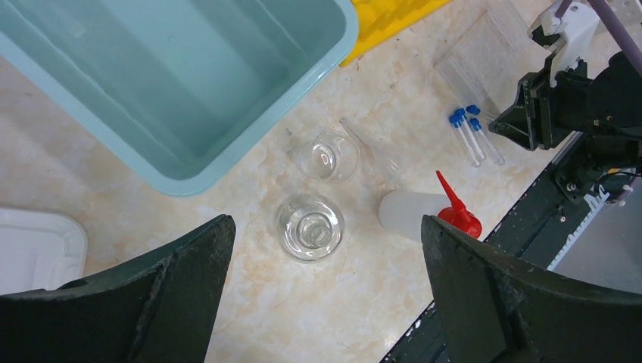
What translation, in millimeters, carries the fingertip point onto the test tube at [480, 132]? Express it along the camera axes: x right, y forward, z up.
[227, 331, 91]
How many millimeters is the red nozzle from the camera along each axis? The axes are x right, y forward, z up; give signed x, y, z.
[122, 318, -30]
